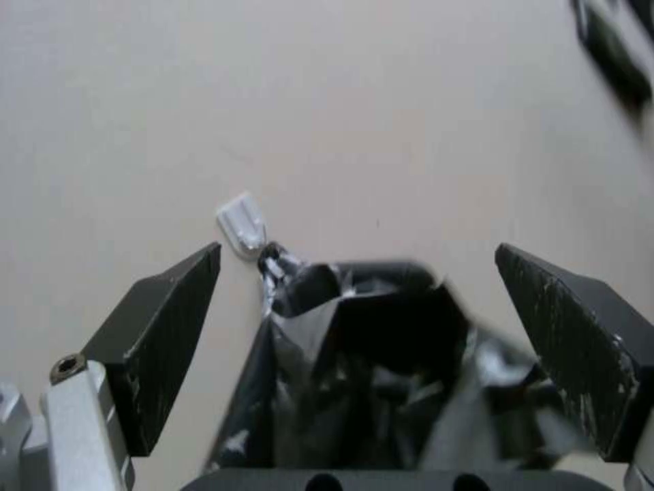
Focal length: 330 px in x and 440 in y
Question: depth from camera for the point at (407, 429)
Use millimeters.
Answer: about 305 mm

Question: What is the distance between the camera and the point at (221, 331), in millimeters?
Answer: about 298 mm

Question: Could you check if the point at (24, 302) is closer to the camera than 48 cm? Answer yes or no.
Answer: yes

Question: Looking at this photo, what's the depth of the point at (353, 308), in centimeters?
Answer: about 32.2 cm

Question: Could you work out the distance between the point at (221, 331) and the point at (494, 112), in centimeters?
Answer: about 61.6 cm

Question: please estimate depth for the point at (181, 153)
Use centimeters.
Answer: about 35.1 cm

